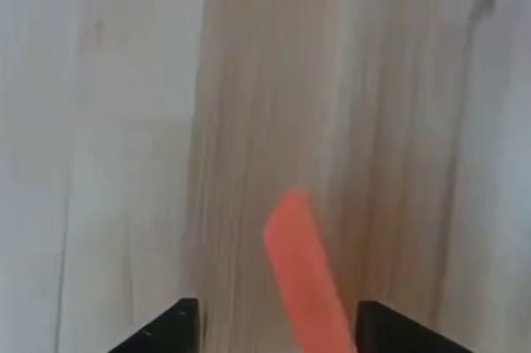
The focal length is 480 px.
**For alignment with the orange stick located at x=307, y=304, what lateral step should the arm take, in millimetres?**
11 right

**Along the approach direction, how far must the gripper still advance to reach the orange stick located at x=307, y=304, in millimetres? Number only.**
28

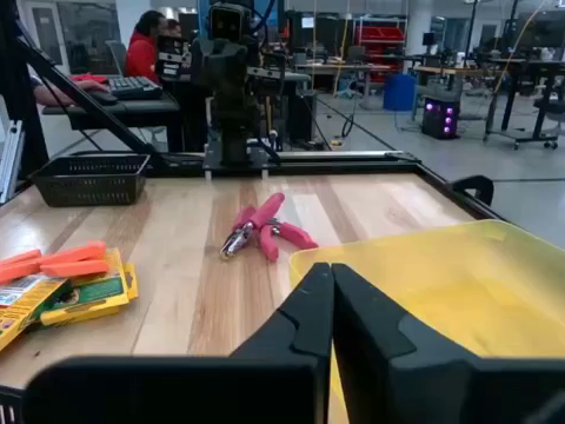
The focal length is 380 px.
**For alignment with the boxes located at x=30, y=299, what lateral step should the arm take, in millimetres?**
244 left

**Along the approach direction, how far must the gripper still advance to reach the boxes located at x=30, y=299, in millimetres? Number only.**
189

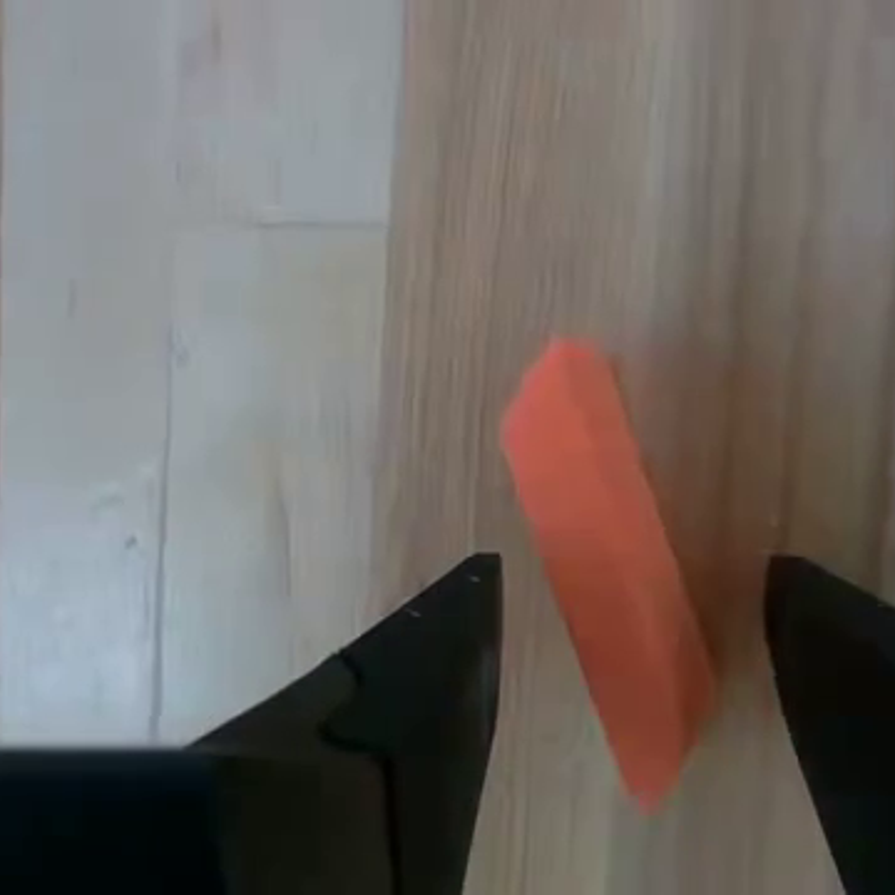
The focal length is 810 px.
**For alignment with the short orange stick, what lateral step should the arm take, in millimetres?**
4 left

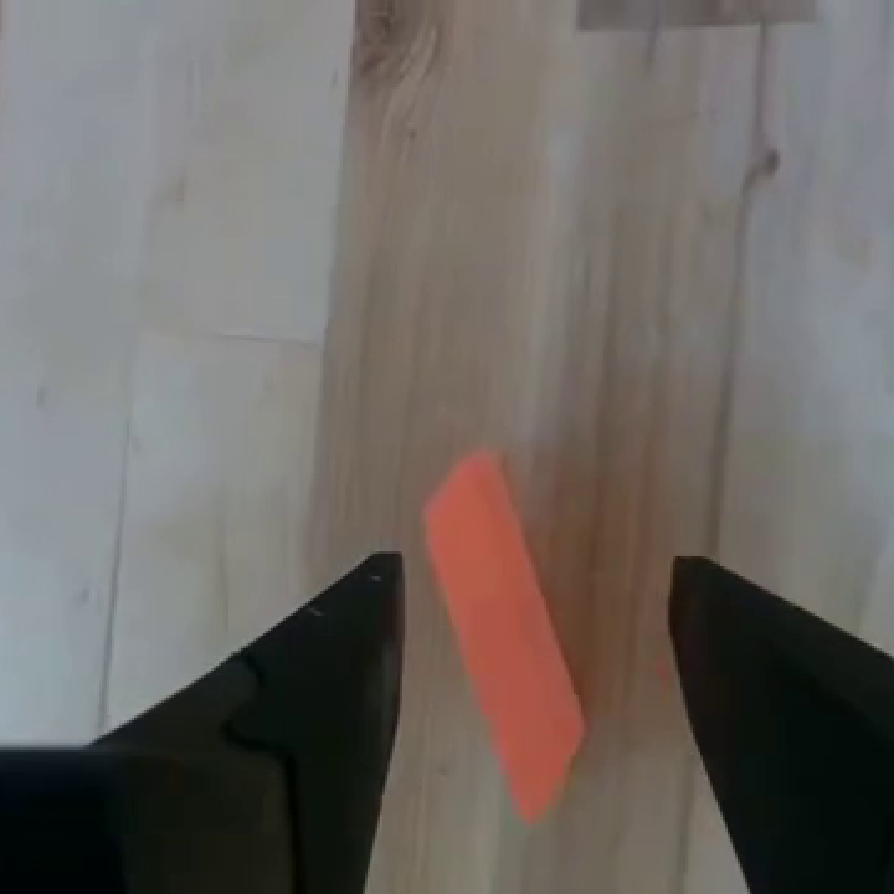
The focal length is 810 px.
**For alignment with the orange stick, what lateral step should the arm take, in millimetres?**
3 left

